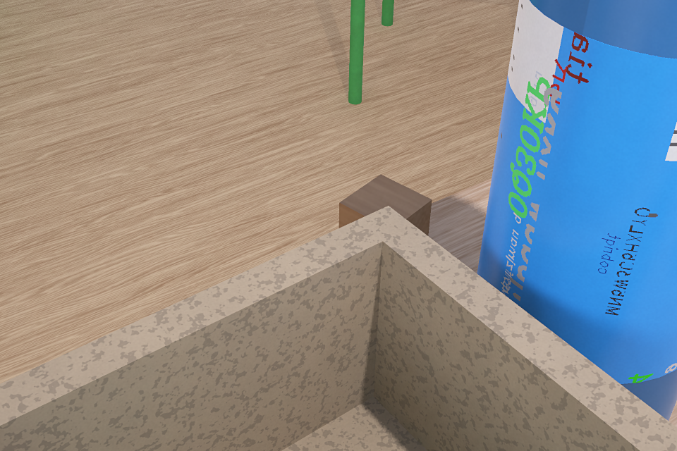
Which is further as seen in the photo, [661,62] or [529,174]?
[529,174]

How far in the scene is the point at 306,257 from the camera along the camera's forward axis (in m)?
0.255

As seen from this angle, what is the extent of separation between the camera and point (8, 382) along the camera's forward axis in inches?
8.50

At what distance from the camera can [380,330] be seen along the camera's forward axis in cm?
28.4

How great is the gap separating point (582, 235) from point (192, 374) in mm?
114

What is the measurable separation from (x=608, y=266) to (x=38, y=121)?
64.37 inches

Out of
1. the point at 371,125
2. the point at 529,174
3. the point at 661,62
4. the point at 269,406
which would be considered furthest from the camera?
the point at 371,125

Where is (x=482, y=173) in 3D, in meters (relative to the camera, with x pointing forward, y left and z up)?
(1.594, -0.266, 0.097)

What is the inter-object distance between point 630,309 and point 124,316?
1123mm

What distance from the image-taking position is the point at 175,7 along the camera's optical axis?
2138 mm

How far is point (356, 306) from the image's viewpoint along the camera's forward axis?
27.1 cm

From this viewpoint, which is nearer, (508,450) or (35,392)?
(35,392)

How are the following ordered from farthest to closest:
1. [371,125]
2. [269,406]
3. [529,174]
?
[371,125]
[269,406]
[529,174]

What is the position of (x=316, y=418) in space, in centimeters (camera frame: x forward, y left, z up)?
(29.1, 0.7, -6.5)

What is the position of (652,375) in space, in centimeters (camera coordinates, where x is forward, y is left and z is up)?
(26.5, -9.7, -4.6)

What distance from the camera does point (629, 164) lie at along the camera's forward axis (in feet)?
0.709

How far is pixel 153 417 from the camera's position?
23.8 cm

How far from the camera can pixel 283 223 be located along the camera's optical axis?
57.73 inches

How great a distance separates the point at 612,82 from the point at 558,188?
0.117 feet

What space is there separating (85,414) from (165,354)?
0.025 meters

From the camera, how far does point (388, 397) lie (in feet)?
0.975

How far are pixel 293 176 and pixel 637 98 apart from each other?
4.530 feet

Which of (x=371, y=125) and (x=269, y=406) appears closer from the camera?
(x=269, y=406)
